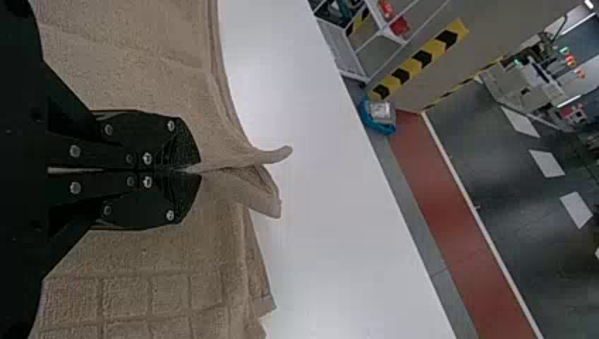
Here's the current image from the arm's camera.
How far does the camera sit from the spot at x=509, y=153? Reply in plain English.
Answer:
Approximately 4.58m.
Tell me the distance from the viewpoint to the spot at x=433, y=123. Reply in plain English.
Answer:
The camera is 3.20m from the spot at x=433, y=123.
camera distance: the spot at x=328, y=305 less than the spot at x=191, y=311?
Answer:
no
